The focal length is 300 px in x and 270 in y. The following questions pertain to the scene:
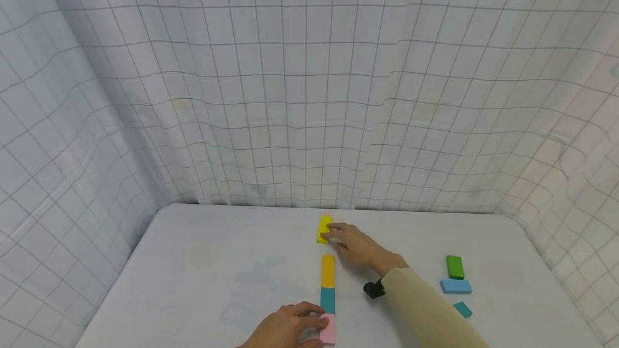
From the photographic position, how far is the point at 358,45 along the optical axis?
0.572m

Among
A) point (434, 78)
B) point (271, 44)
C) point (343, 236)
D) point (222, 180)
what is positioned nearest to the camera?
point (271, 44)

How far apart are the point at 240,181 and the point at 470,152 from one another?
579 millimetres

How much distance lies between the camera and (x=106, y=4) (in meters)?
0.507

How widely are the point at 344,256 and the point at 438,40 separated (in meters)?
0.522

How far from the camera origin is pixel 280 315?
52.2cm

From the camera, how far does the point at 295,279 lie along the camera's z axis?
667mm

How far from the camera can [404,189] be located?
2.706 feet

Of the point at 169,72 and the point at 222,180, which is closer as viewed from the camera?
the point at 169,72

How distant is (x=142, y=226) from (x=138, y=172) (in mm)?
164

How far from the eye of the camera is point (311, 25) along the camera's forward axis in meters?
0.542

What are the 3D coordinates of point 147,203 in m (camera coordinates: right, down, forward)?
(-0.444, 0.088, 0.797)

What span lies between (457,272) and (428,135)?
1.161ft

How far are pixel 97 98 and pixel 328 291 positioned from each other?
659mm

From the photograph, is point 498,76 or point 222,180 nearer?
point 498,76

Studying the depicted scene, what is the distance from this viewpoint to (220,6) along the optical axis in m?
0.513

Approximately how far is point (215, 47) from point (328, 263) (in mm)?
562

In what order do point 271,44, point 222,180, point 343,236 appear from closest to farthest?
point 271,44 < point 343,236 < point 222,180

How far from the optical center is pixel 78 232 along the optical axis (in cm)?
53.7

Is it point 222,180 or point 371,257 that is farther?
point 222,180

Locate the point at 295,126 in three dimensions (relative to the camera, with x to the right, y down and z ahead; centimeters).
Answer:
(-3.3, -12.0, 68.1)

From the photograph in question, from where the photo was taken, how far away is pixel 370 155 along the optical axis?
0.743m

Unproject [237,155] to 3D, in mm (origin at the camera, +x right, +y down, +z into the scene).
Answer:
(-180, -51, 738)
